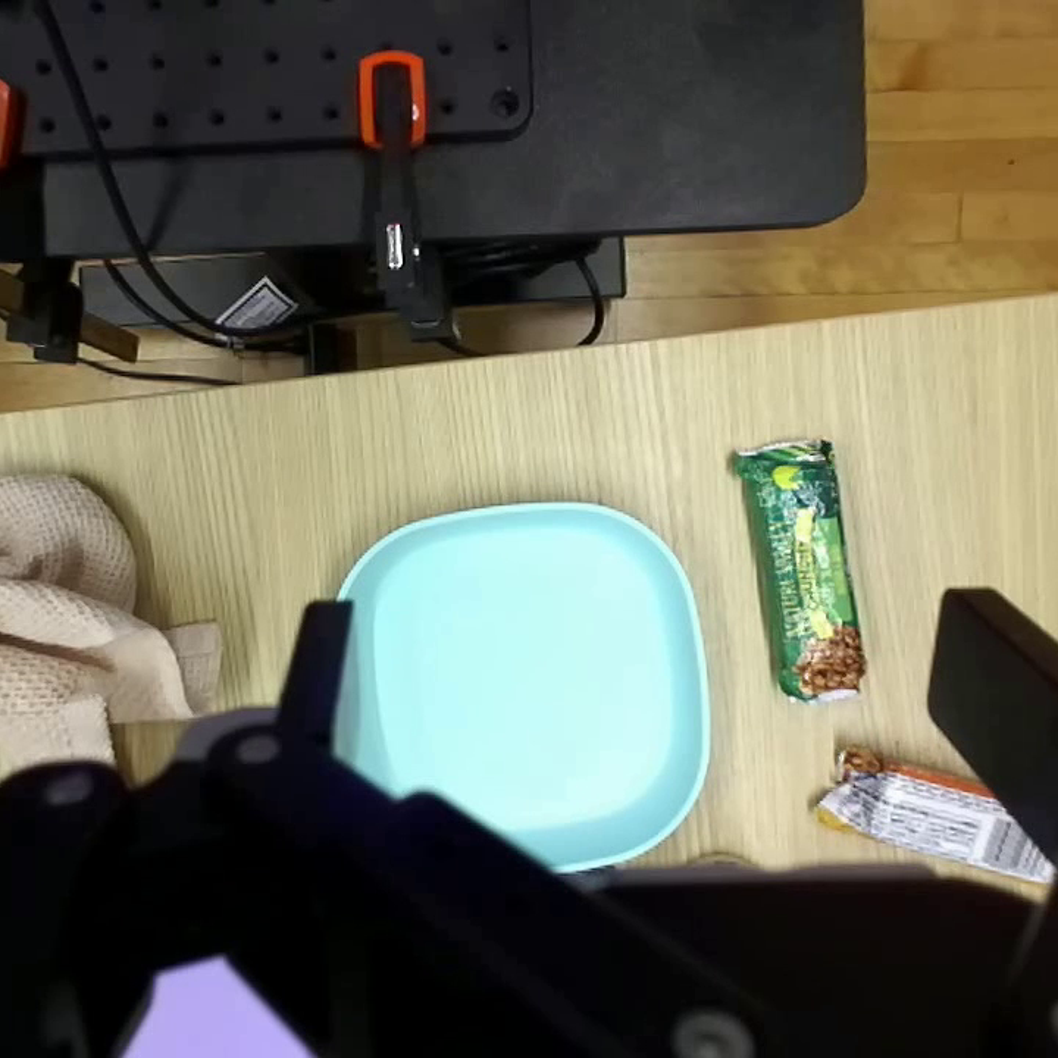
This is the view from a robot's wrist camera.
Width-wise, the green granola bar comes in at 4.2 cm.
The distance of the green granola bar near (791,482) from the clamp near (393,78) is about 27.0 cm.
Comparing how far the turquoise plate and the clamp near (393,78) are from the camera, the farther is the turquoise plate.
